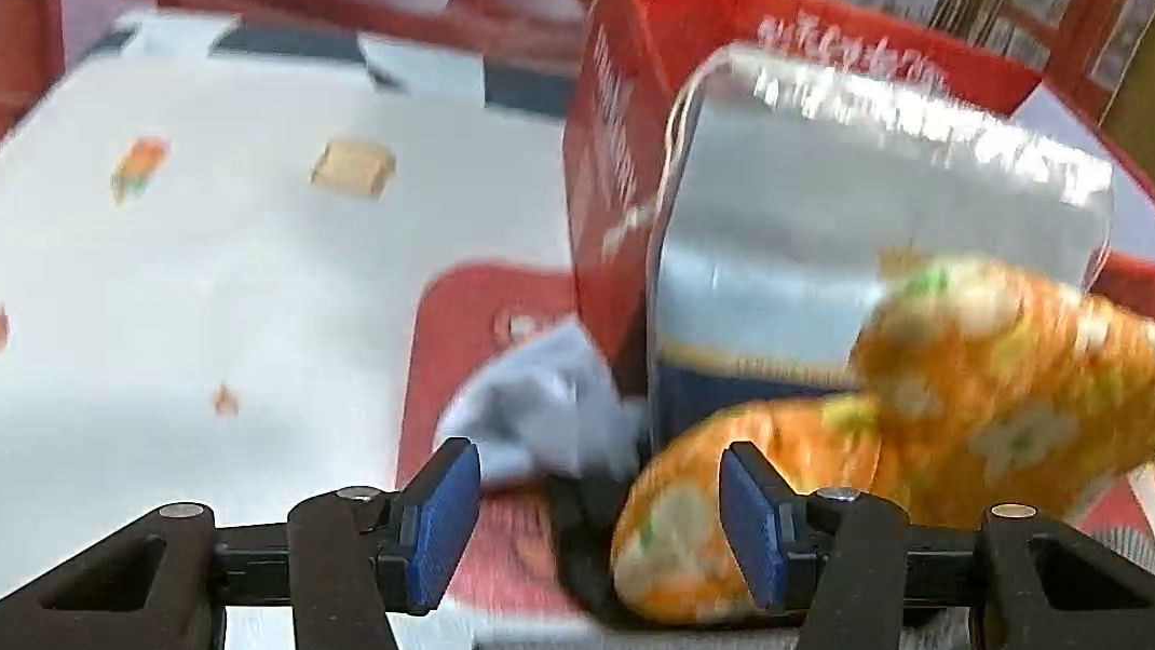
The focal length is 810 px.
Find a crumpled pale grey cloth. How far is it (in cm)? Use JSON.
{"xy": [546, 414], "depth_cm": 24.1}
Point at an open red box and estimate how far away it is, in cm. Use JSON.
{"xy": [827, 25], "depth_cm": 42.6}
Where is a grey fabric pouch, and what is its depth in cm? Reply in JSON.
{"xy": [870, 230], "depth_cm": 23.1}
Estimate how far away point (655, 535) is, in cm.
19.7
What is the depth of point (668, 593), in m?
0.201
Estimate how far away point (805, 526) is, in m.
0.097
